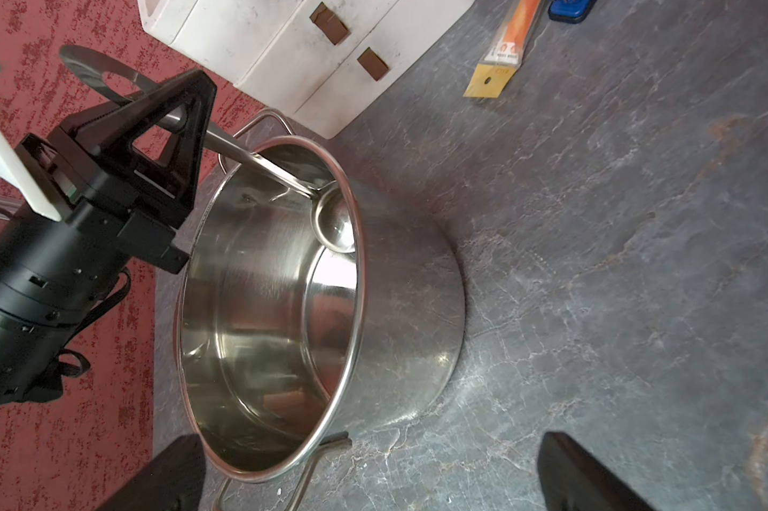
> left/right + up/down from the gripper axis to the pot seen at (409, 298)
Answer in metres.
0.030 to the right; 0.059 down
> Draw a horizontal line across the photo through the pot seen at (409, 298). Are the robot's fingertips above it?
no
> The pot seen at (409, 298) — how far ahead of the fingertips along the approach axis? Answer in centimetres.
16.2
